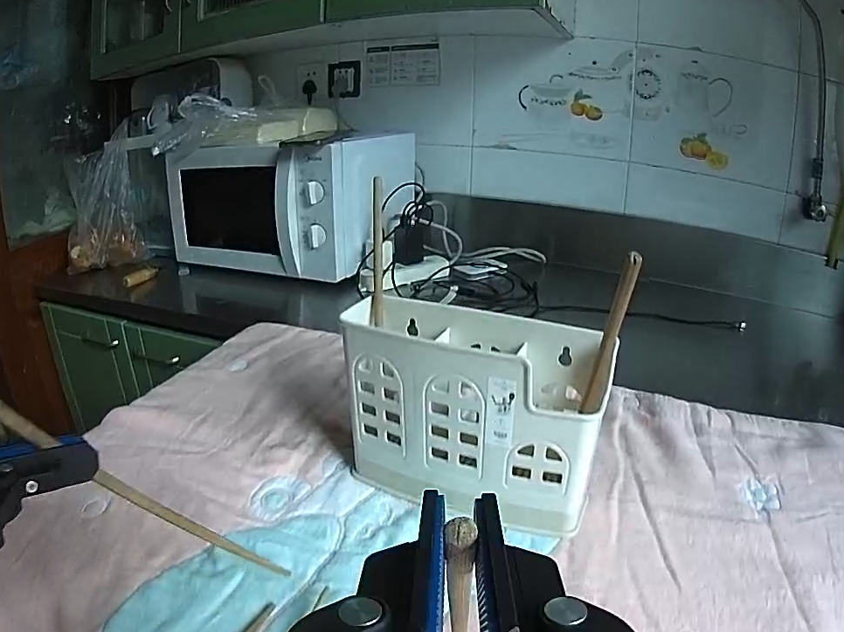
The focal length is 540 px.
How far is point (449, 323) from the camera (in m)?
0.411
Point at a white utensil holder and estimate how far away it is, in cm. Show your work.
Location: (465, 400)
Opposite edges: (348, 392), (597, 436)
Apparent span = √((597 − 348)² + (436 − 392)²) = 253 px
Physical span ≈ 18.6 cm
Distance = focal length × physical span / apparent span = 540 × 18.6 / 253 = 39.7 cm
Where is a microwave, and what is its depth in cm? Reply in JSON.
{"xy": [280, 211], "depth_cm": 84.9}
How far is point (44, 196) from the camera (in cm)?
105.4
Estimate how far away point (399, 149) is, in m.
0.976
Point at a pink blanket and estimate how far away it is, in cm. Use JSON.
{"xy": [722, 526], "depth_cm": 38.7}
